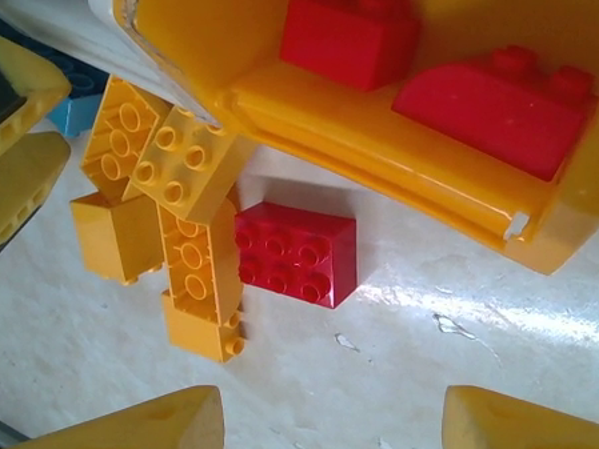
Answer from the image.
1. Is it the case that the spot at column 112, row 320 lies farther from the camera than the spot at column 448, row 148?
yes
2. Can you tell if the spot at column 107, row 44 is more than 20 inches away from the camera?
no
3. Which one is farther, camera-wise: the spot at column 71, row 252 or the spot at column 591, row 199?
the spot at column 71, row 252
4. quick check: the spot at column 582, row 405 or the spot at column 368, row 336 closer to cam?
the spot at column 582, row 405
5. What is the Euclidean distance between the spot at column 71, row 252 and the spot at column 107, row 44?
around 7.4 inches
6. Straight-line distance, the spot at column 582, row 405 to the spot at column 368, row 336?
around 3.4 inches
